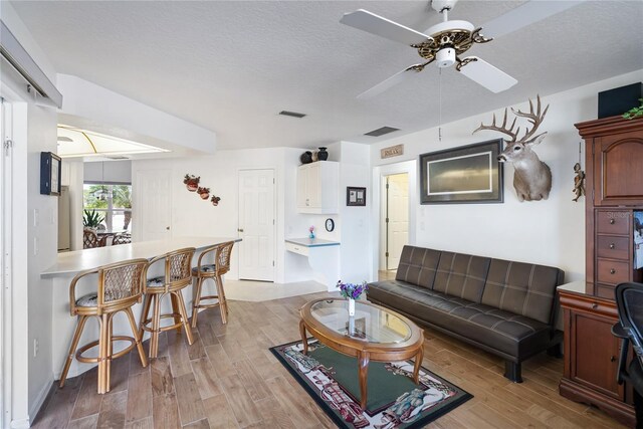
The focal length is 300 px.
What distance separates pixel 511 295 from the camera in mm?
2828

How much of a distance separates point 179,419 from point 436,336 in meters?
2.52

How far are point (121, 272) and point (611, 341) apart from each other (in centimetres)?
353

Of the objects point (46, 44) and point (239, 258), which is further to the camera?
point (239, 258)

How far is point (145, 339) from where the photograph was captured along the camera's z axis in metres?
3.08

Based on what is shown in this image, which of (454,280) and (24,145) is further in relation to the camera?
(454,280)

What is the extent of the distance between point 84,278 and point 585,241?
418cm

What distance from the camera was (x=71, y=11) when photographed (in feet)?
5.45

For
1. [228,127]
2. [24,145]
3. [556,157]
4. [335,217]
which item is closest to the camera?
[24,145]

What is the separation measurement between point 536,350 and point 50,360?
150 inches

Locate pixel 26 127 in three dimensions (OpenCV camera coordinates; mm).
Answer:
(-1845, -547, 1850)

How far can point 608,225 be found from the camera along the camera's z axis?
215cm

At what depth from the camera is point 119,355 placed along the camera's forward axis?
230 cm

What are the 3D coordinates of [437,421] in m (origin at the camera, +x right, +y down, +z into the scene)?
(0.76, 1.35, 1.92)

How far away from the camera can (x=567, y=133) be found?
9.05 ft

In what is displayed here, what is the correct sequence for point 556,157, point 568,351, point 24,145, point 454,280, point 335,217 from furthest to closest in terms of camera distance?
point 335,217 → point 454,280 → point 556,157 → point 568,351 → point 24,145

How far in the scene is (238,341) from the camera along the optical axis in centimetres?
305

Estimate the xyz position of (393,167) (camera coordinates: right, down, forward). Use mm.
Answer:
(1408, -925, 5793)

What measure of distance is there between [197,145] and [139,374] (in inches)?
109

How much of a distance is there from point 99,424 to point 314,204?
3590 mm

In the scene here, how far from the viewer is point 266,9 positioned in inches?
64.1

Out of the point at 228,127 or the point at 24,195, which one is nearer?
the point at 24,195

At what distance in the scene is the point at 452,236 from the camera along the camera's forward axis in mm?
3793
